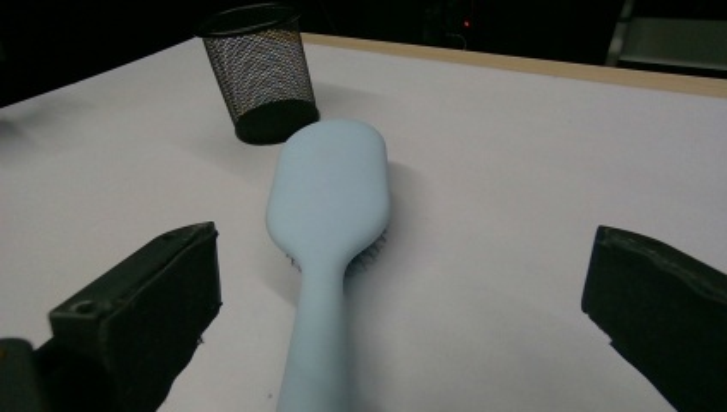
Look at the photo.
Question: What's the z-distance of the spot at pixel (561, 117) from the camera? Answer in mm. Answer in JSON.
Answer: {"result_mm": 312}

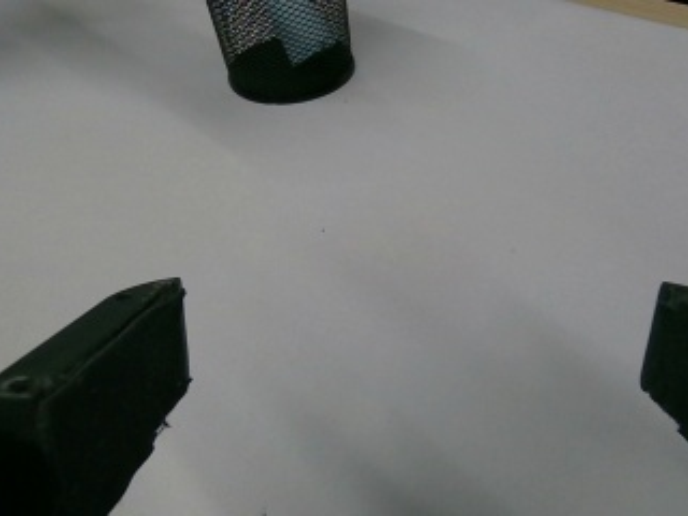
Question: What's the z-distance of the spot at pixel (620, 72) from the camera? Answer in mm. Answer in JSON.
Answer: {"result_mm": 274}

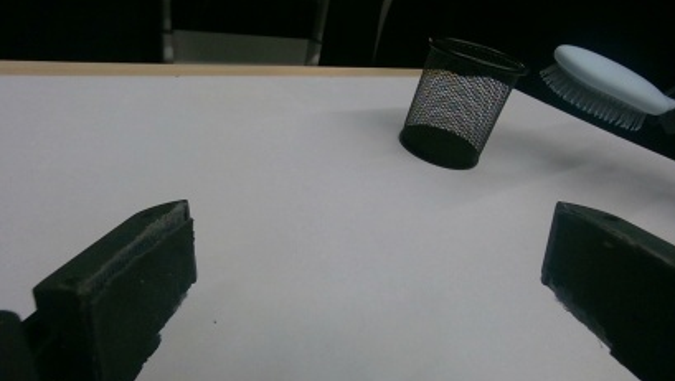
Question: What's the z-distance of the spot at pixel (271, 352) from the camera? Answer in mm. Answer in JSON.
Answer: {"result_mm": 156}

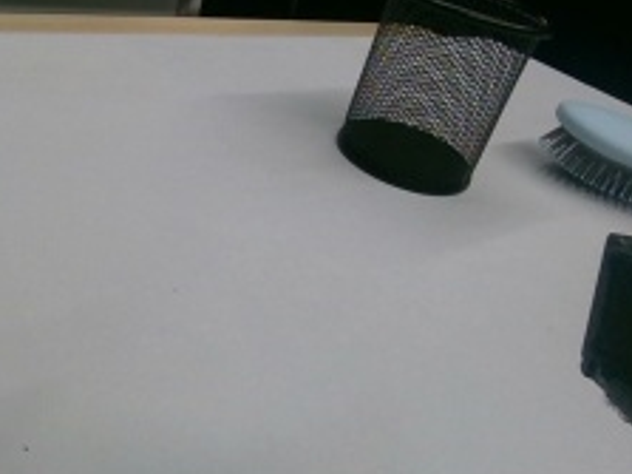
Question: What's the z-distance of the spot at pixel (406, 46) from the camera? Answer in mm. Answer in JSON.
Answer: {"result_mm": 324}

